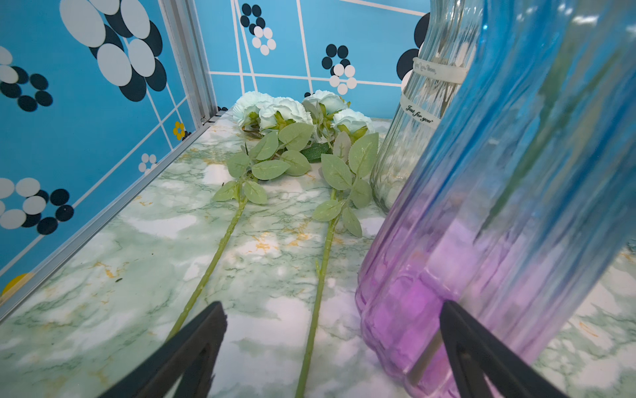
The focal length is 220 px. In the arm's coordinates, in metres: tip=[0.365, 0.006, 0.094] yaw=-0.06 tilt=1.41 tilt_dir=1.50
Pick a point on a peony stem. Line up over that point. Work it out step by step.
Peony stem: at (321, 283)
Where the gripper would land: (318, 381)
Gap right in the picture ≈ 0.000 m
Gap up in the picture ≈ 0.060 m
Picture right, in the arm's axes = (cos(yaw), sin(yaw)) = (cos(-0.06), sin(-0.06)) = (0.998, -0.060)
Picture up, in the arm's axes = (-sin(yaw), cos(yaw)) = (0.060, 0.998)
Move = gap right × picture right + gap up × picture up = 0.000 × (0.998, -0.060) + 0.060 × (0.060, 0.998) = (0.004, 0.060) m
New position = tip + move = (0.365, 0.006) + (0.004, 0.060) = (0.369, 0.066) m
Distance to move = √(0.004² + 0.060²) = 0.060 m
Lined up before the move (within 0.02 m)? 0.060 ≥ 0.02, so no
